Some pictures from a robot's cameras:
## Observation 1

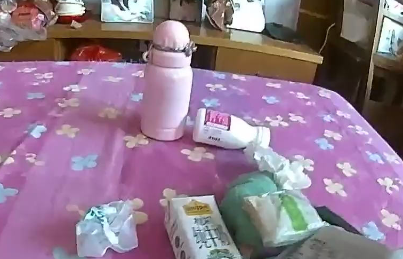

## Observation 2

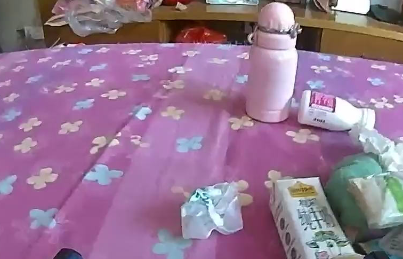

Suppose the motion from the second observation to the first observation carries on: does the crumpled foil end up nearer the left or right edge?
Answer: left
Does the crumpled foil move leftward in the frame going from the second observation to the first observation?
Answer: yes
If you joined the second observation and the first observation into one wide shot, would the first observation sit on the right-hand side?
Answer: yes
